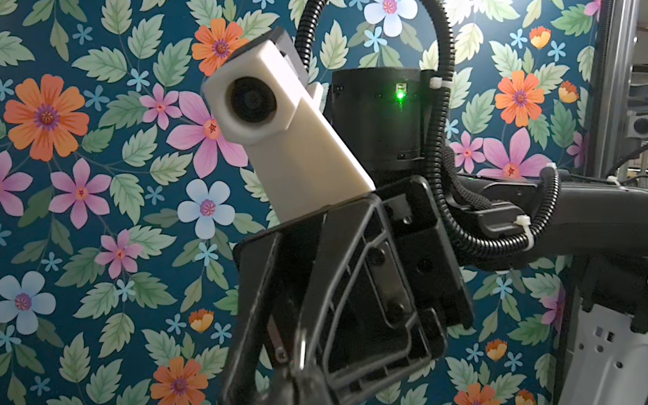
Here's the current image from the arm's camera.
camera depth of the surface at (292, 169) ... 19.1 cm
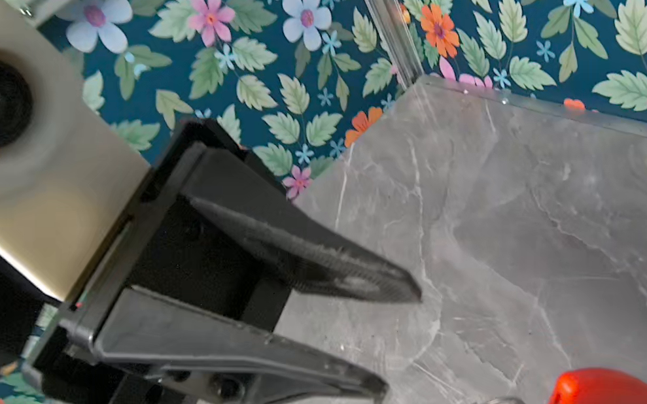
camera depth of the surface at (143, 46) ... 67.7 cm
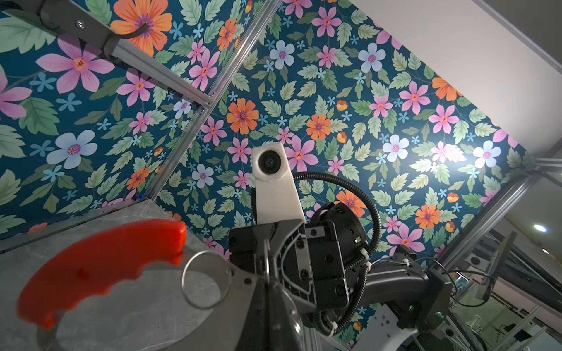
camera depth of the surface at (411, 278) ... 32.6 cm
